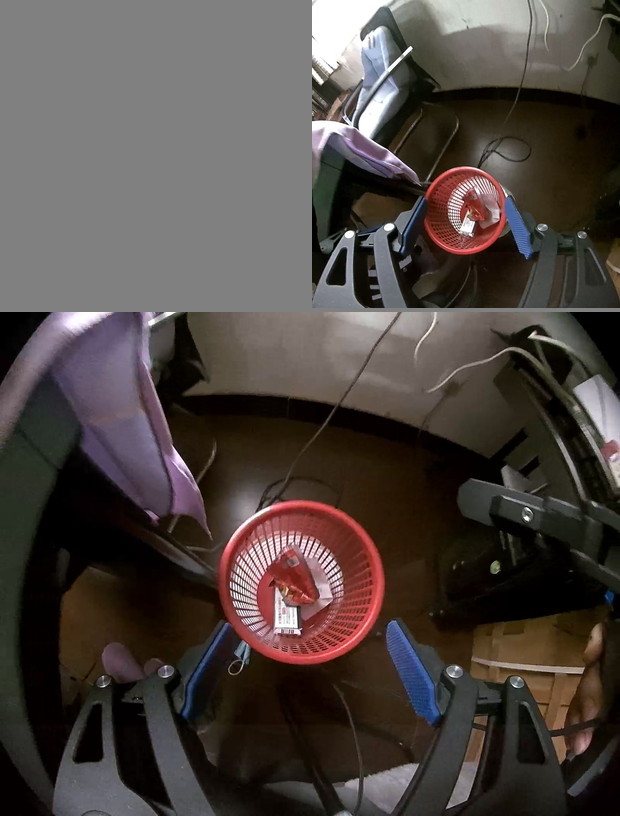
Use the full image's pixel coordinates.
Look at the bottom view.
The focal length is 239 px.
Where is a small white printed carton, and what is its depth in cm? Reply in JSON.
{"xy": [287, 618], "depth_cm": 38.9}
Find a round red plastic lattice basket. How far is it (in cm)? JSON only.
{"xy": [301, 581], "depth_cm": 40.5}
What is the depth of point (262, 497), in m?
0.776
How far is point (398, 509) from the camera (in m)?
0.837
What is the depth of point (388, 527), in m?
0.811
